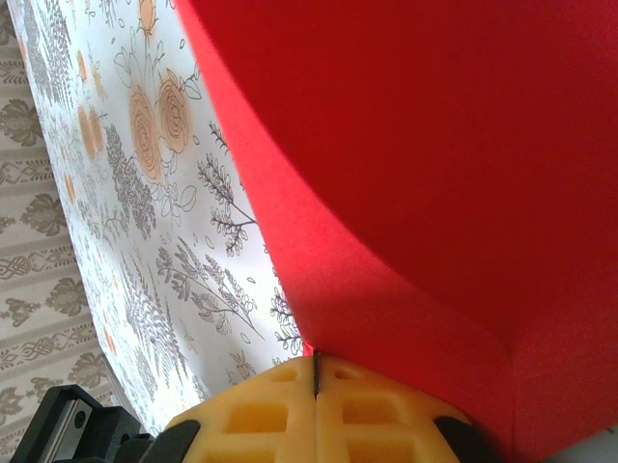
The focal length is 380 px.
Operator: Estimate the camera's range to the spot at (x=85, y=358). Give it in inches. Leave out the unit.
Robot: 26.1
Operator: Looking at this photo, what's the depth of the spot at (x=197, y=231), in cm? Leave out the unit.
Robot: 14.6
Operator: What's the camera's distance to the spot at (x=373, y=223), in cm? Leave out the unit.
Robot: 6.7
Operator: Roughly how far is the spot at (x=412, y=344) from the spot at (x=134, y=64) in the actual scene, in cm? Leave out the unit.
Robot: 15.9
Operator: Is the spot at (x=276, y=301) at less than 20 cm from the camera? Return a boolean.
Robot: True
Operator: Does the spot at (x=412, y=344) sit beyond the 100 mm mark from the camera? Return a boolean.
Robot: False
